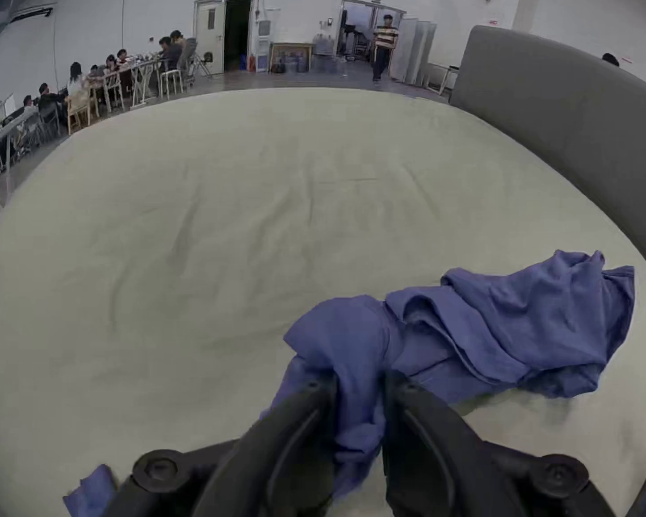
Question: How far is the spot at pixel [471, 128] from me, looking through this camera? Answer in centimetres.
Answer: That's 75.4 centimetres.

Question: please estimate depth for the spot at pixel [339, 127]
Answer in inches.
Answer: 22.0 inches from the camera.

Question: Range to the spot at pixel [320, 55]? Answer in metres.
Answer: That's 4.706 metres.

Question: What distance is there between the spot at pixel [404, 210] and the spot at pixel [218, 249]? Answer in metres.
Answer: Roughly 0.244 metres.

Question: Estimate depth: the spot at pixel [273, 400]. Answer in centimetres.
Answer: It's roughly 16.2 centimetres from the lens.

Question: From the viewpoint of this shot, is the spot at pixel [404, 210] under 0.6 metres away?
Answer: Yes.

